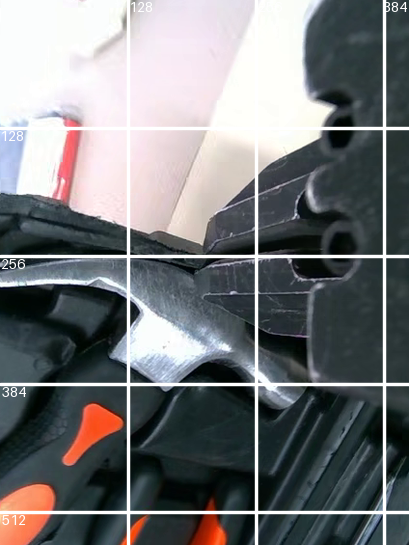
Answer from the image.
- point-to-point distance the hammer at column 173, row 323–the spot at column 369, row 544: 0.113m
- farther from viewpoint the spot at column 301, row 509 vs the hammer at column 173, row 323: the spot at column 301, row 509
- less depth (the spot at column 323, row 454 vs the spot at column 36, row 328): the spot at column 36, row 328
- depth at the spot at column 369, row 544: 0.133m
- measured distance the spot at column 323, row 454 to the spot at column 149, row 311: 0.090m
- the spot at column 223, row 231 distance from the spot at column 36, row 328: 0.053m
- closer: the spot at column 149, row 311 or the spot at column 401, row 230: the spot at column 401, row 230
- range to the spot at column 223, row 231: 0.088m
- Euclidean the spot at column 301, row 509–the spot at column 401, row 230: 0.137m
